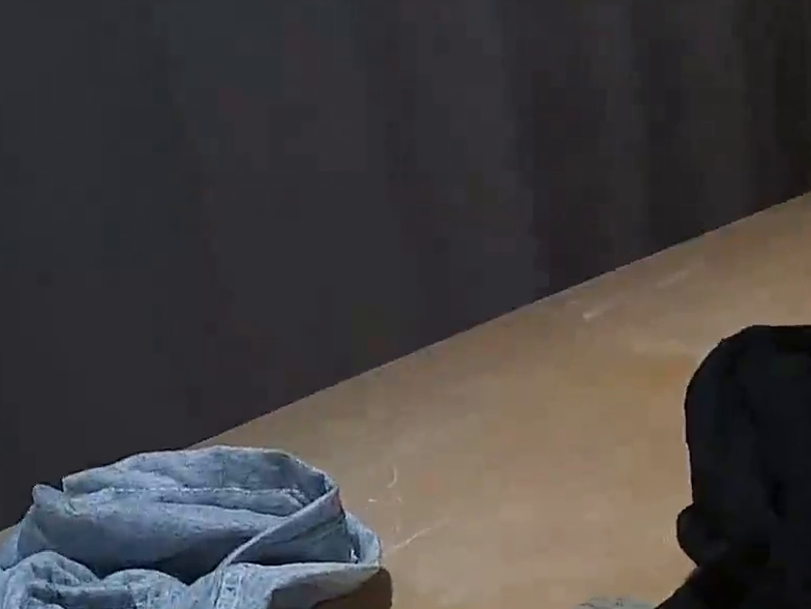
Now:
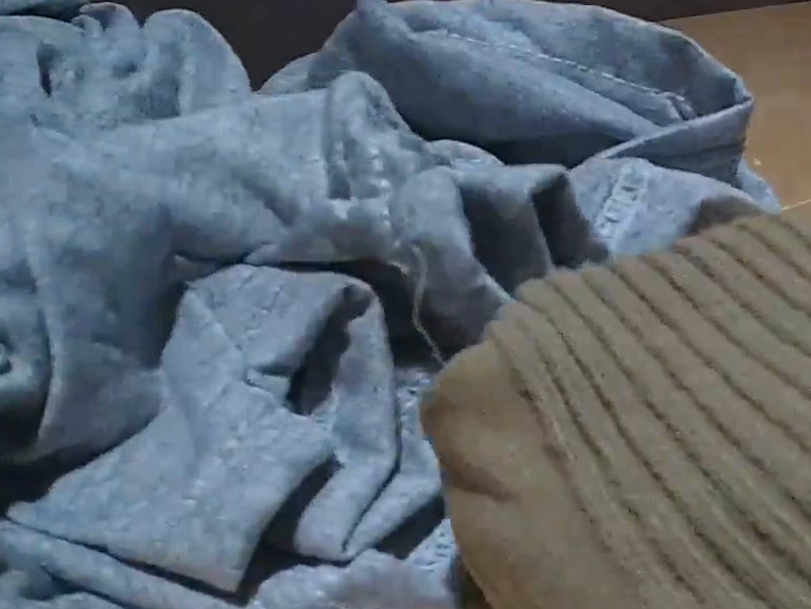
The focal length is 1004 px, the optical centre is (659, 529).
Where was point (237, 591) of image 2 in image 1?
out of view
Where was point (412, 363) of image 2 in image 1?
out of view
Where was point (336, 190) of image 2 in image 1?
out of view
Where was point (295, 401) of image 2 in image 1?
out of view
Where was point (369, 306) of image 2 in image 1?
out of view
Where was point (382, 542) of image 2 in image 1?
out of view
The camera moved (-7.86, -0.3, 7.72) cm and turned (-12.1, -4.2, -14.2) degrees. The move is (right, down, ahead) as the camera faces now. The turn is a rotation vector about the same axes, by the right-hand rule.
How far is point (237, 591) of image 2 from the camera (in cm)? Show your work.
Same point in image 1: out of view, so can't triangulate
Depth by eye ≈ 13.2 cm
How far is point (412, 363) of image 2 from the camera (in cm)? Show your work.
Same point in image 1: out of view, so can't triangulate
Depth by eye ≈ 15.2 cm
